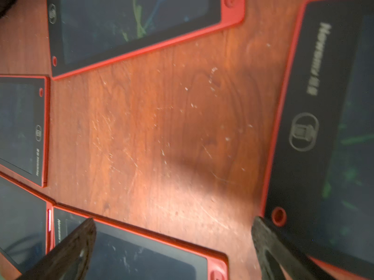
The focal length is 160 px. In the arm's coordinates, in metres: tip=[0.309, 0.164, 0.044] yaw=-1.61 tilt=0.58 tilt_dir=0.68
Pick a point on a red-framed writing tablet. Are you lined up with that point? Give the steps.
Red-framed writing tablet: pixel (345, 145)
Spot straight below the gripper: (193, 204)
Gap right in the picture ~ 0.088 m
Gap up in the picture ~ 0.048 m
Picture right, in the arm's axes = (cos(yaw), sin(yaw)) = (cos(-1.61), sin(-1.61)) = (-0.039, -0.999)
Picture up, in the arm's axes = (-sin(yaw), cos(yaw)) = (0.999, -0.039)
Move = gap right * picture right + gap up * picture up = 0.088 * (-0.039, -0.999) + 0.048 * (0.999, -0.039) = (0.045, -0.090) m
Target = tip + move = (0.309, 0.164) + (0.045, -0.090) = (0.354, 0.074) m
Length of the move = sqrt(0.045**2 + (-0.090)**2) = 0.101 m
Lined up (within 0.02 m)? 0.101 >= 0.02, so no
